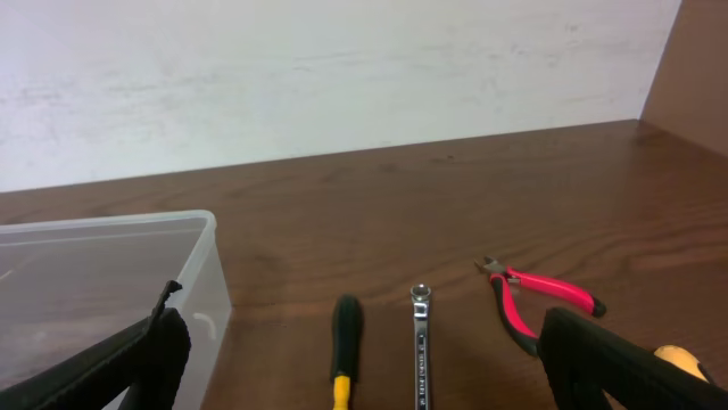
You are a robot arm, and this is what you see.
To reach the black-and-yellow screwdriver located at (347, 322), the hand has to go left.
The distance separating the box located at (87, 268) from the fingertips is 12 inches.
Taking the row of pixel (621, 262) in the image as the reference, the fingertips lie below it.
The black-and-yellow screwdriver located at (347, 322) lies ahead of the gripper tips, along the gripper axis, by 6 inches.
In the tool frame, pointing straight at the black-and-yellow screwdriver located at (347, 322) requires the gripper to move down.
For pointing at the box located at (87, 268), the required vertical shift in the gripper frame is down.
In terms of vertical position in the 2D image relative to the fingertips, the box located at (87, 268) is further up.
